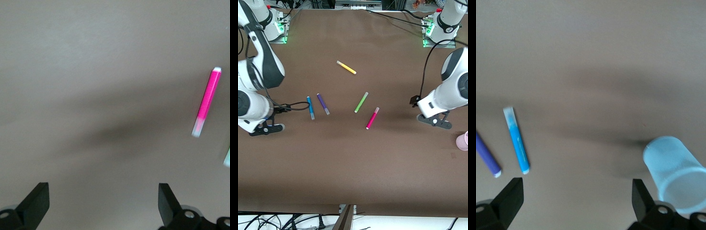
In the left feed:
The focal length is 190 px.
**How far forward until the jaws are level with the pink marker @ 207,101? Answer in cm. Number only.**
17.7

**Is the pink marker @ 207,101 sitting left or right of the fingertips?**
right

